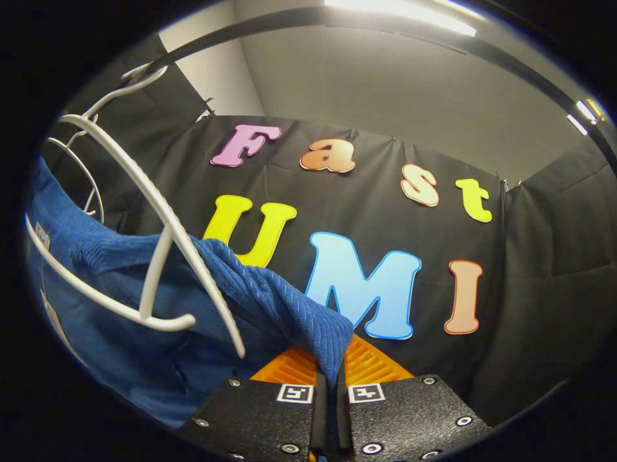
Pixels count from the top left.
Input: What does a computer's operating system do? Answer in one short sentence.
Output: It manages the computer's hardware and lets programs run.
Input: Could you figure out which of the blue ribbed garment at (228,283) and the spot at pixel (243,146) is farther away?
Output: the spot at pixel (243,146)
Input: Distance of the blue ribbed garment at (228,283) relative to the spot at pixel (243,146)?
Output: approximately 886 millimetres
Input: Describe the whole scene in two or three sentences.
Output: A black gripper with orange fingers pinches part of a blue ribbed garment beside white hangers on the left. Behind it, colorful letters spelling "Fast UMI" are fixed to a black cloth backdrop. A pale wall and bright ceiling lights are visible above, all seen through a round fisheye view.
Input: Can you tell how far the spot at pixel (383,301) is from the camera?
Output: approximately 498 millimetres
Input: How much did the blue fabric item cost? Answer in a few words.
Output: Can't tell from the photo.
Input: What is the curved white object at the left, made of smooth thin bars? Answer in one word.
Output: Hanger
